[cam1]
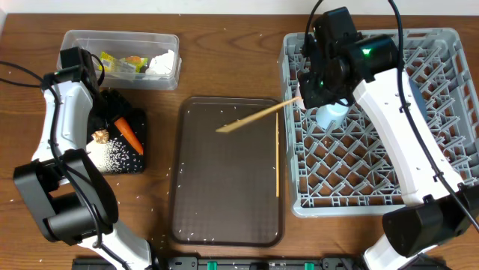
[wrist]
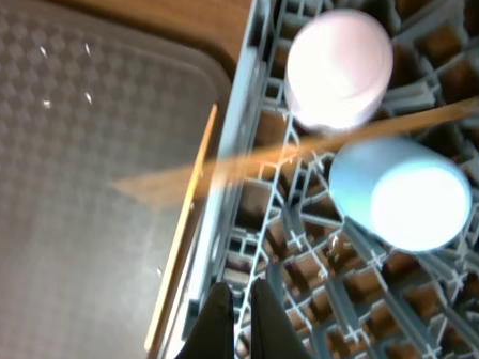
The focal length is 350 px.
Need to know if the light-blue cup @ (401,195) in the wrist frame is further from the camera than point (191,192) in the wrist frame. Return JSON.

{"estimate": false}

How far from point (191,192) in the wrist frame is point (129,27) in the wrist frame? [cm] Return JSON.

{"estimate_cm": 15.1}

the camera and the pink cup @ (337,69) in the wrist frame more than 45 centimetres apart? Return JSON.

{"estimate": false}

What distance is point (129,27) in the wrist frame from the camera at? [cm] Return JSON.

{"estimate_cm": 29.7}

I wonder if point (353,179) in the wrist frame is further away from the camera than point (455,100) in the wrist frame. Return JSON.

{"estimate": false}

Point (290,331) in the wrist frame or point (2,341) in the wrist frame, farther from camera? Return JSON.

{"estimate": "point (2,341) in the wrist frame"}

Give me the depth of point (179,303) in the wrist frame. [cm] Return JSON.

{"estimate_cm": 32.8}

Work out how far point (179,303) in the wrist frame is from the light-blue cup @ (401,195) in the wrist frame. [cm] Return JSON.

{"estimate_cm": 22.7}

